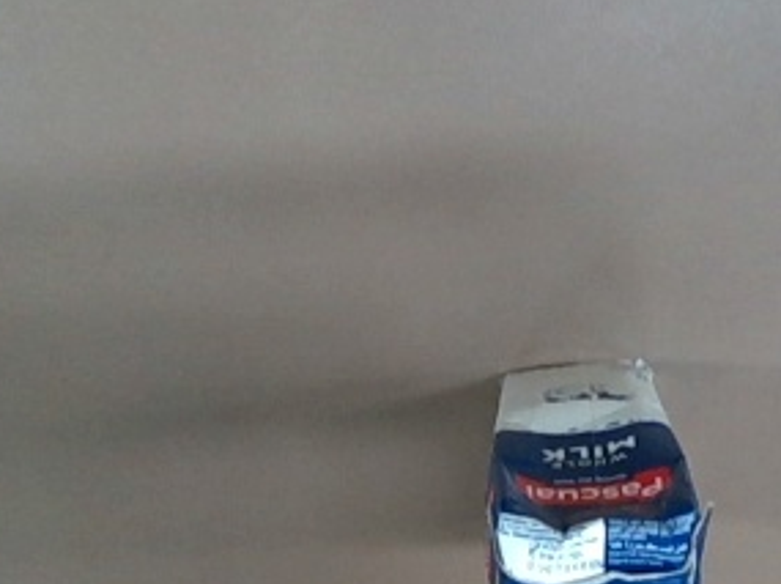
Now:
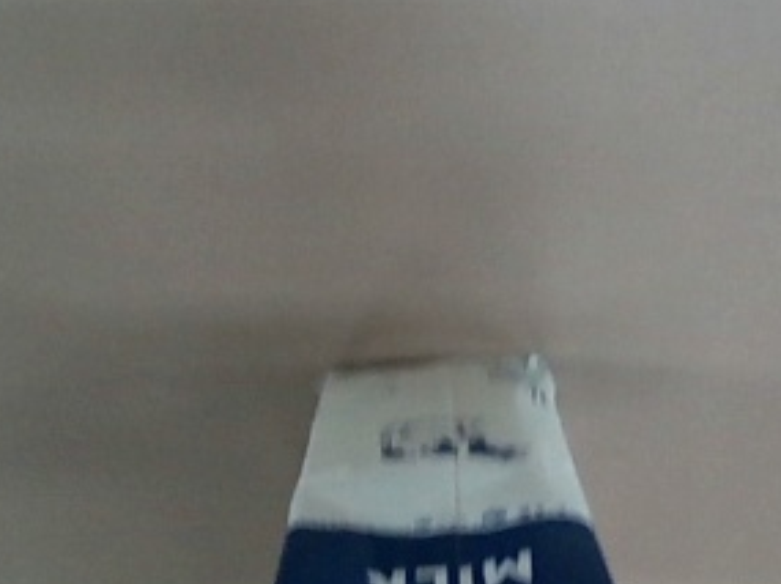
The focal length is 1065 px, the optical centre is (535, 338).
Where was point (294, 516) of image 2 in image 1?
[499, 428]
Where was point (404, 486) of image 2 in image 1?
[560, 414]
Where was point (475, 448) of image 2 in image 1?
[602, 396]
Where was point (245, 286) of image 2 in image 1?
[455, 318]
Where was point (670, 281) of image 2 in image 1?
[727, 305]
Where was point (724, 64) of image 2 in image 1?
[751, 164]
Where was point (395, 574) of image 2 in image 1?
[558, 449]
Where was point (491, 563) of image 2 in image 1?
[612, 442]
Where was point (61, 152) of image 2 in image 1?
[346, 239]
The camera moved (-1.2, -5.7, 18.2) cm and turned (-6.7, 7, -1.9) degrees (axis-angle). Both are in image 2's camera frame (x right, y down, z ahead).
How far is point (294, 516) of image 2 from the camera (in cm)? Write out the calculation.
Same point in image 1: (499, 428)
Lens distortion: small
With the camera's turn undone = (499, 428) rotated by (6.7, -7, 1.9) degrees = (367, 300)
Parallax in y = 300 - 516 = -216 px
Pixels from centre = 300 - 338 = -38 px
Depth = (focal length · move down - pixels from centre · move ahead) / parallax = (1065 · (-5.7) - (-38) · 18.2) / (-216) = (-6070.5 - (-691.6)) / (-216) = -5378.9 / (-216) = 24.9 cm
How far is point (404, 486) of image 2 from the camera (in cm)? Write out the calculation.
Same point in image 1: (560, 414)
Lens distortion: small
With the camera's turn undone = (560, 414) rotated by (6.7, -7, 1.9) degrees = (429, 288)
Parallax in y = 288 - 486 = -198 px
Pixels from centre = 288 - 338 = -50 px
Depth = (focal length · move down - pixels from centre · move ahead) / parallax = (1065 · (-5.7) - (-50) · 18.2) / (-198) = (-6070.5 - (-910)) / (-198) = -5160.5 / (-198) = 26.1 cm
